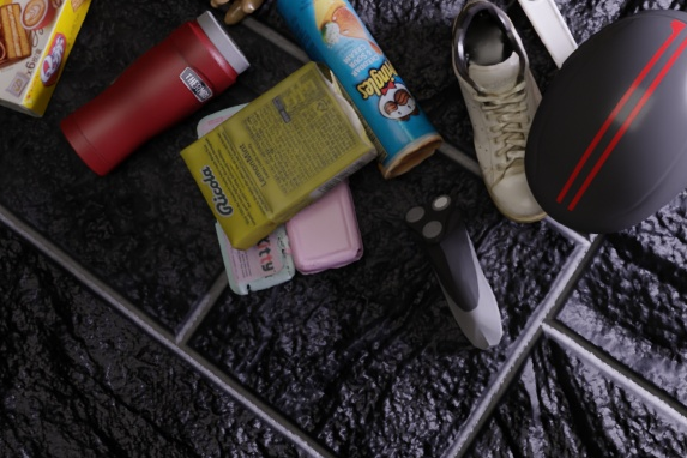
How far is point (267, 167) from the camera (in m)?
1.103
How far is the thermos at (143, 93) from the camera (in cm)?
119.6
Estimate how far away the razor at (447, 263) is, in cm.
111.3
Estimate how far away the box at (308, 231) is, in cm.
116.4
